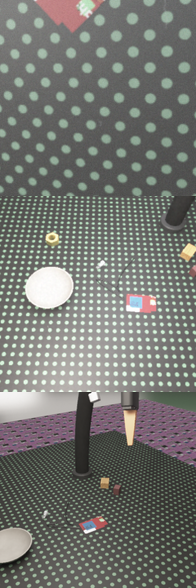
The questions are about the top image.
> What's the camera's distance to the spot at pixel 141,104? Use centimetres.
38.8 cm
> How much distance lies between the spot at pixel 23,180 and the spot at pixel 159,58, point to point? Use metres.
0.221 m
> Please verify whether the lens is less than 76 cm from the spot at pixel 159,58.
yes
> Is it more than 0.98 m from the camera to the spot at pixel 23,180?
no
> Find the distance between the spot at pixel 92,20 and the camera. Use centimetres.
37.2 cm
